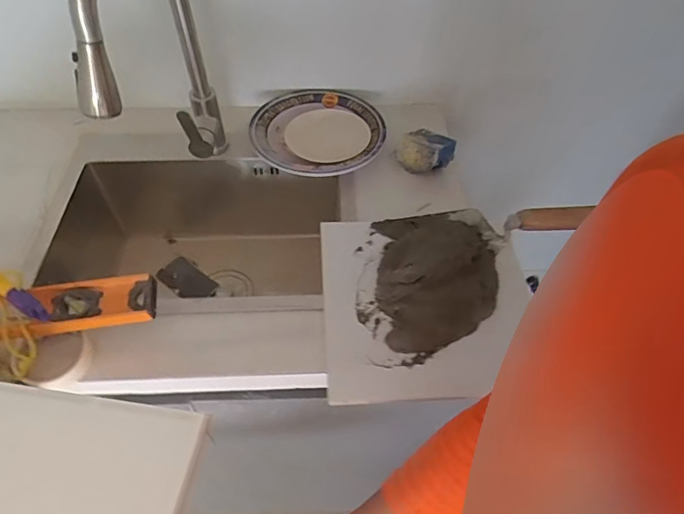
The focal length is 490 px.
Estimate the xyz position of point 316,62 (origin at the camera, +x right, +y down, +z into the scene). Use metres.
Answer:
(-0.068, -0.519, 1.304)

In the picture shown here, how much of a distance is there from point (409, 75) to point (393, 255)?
943mm

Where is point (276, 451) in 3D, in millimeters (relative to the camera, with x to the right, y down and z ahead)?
(-120, 355, 889)

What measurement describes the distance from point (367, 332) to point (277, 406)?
0.597ft

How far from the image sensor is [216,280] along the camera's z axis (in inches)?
39.45

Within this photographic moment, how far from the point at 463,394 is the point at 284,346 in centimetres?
25.5

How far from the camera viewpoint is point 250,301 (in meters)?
0.698

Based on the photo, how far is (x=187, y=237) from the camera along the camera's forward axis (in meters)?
1.049

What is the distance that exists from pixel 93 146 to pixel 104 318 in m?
0.441

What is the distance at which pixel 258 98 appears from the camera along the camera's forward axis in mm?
1011

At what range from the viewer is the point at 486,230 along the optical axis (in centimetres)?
79.2

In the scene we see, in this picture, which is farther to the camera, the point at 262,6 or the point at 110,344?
the point at 262,6

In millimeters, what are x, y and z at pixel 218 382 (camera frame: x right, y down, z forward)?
(-164, 166, 645)

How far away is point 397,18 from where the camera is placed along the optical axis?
3.789 feet

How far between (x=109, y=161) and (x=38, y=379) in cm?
43.5

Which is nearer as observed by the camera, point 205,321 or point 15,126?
point 205,321

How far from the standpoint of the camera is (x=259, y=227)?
104.3 cm

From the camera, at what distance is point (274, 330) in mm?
664

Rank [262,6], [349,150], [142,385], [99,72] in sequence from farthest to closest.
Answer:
[262,6] > [349,150] > [142,385] > [99,72]

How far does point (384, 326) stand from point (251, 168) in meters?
0.441

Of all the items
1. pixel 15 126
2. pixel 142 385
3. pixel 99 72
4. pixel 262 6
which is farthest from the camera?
pixel 262 6

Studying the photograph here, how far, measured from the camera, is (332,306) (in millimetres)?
688
